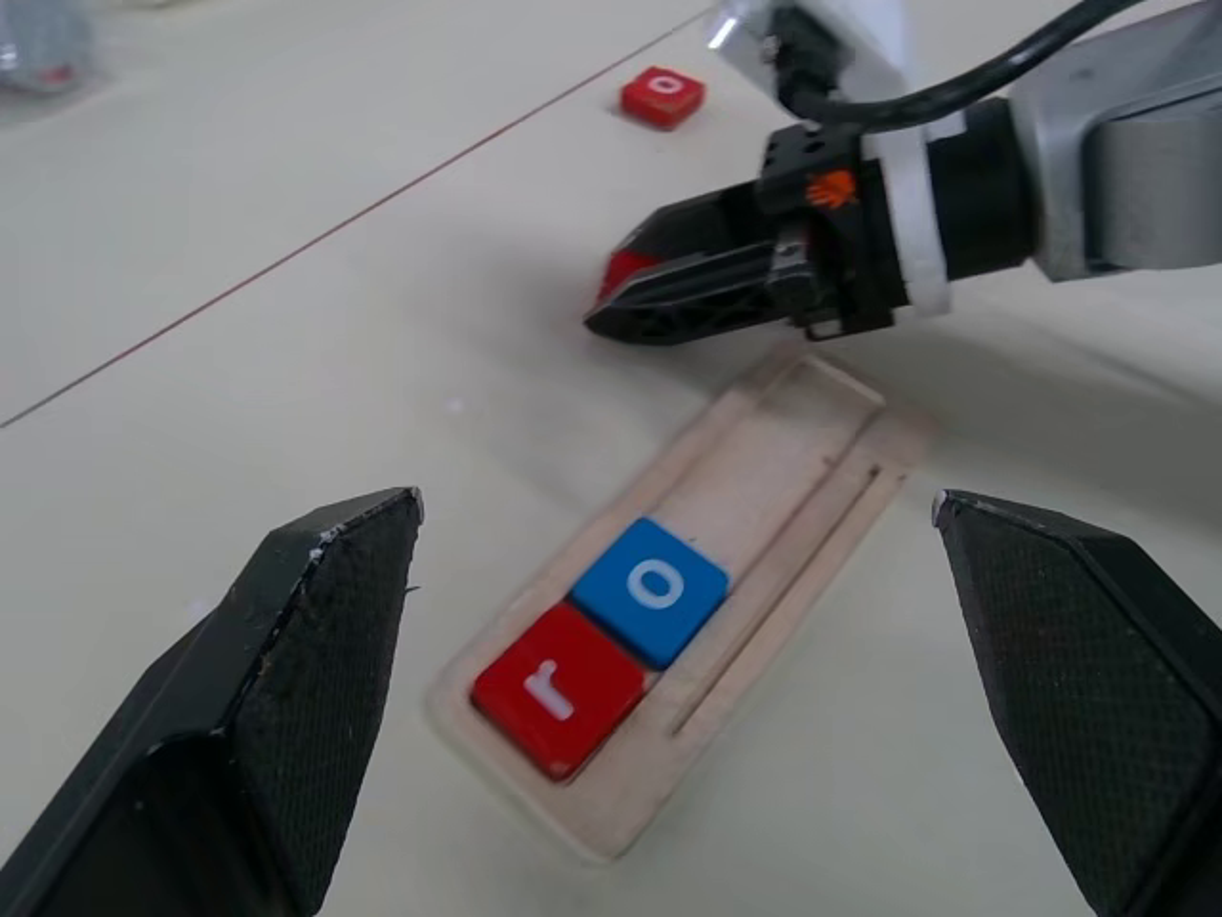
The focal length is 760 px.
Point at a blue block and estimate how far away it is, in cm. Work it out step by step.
Position in the image: (652, 591)
Endpoints: (605, 553), (699, 628)
Apparent size = √((699 − 605)² + (628 − 553)²) = 120 px
Physical size ≈ 3.2 cm
Distance from the camera = focal length × physical size ÷ apparent size = 760 × 3.2 ÷ 120 = 20.3 cm
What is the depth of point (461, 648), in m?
0.190
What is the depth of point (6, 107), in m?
0.284
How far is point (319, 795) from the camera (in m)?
0.070
